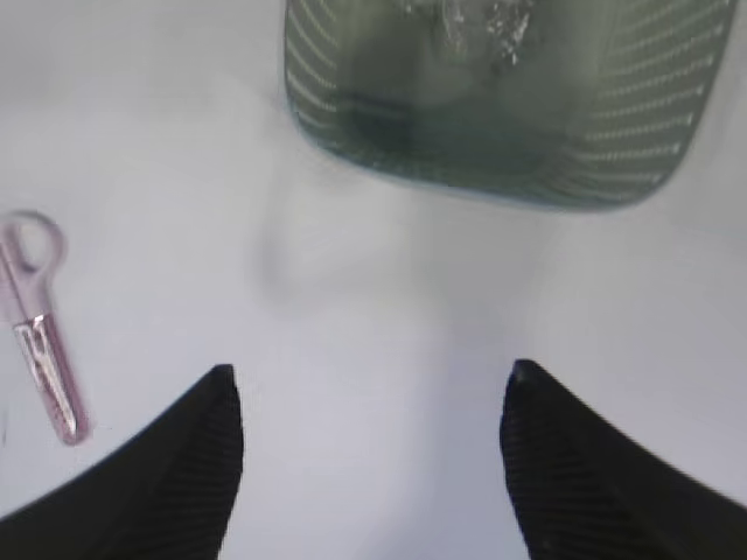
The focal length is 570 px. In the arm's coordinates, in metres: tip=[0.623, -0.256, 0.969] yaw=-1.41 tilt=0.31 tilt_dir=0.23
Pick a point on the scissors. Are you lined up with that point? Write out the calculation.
Scissors: pixel (25, 280)
Spot straight below the gripper: (371, 269)
Gap right in the image ≈ -0.176 m
Gap up in the image ≈ -0.006 m
Image right, in the arm's axes = (cos(yaw), sin(yaw)) = (cos(-1.41), sin(-1.41)) = (0.160, -0.987)
Image up, in the arm's axes = (-sin(yaw), cos(yaw)) = (0.987, 0.160)
Move = gap right · image right + gap up · image up = -0.176 · (0.160, -0.987) + (-0.006) · (0.987, 0.160) = (-0.034, 0.173) m
Goal = tip + move = (0.623, -0.256) + (-0.034, 0.173) = (0.589, -0.083) m
Distance to move = √((-0.034)² + 0.173²) = 0.176 m
Lined up (within 0.02 m)? 0.176 ≥ 0.02, so no
